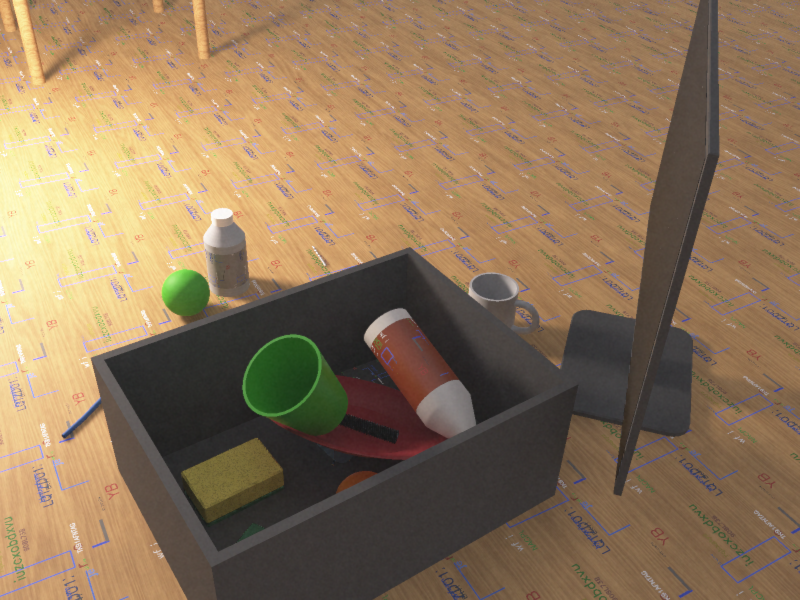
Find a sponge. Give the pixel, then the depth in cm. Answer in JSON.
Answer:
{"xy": [232, 481], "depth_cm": 89.8}

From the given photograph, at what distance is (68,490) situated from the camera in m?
0.926

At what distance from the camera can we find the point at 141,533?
883 millimetres

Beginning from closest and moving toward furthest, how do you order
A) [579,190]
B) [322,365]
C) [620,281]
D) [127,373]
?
[322,365], [127,373], [620,281], [579,190]

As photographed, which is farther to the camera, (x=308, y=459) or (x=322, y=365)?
(x=308, y=459)

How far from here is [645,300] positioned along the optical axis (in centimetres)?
94.6

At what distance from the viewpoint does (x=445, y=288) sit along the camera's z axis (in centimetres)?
97.9

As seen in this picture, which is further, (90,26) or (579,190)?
(90,26)

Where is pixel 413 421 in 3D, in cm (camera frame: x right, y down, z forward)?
(1.5, 13.9, 95.1)

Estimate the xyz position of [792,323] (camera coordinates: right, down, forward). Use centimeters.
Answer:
(57.6, 3.5, 121.8)

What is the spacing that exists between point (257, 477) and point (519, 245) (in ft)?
2.119

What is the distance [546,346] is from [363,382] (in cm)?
29.2

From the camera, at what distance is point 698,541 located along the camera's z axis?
898mm

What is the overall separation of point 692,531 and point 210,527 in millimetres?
524

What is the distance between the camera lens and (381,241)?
1.361 metres

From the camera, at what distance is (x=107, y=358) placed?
85.1 centimetres

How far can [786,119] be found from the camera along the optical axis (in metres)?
1.810

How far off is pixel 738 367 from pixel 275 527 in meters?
0.727
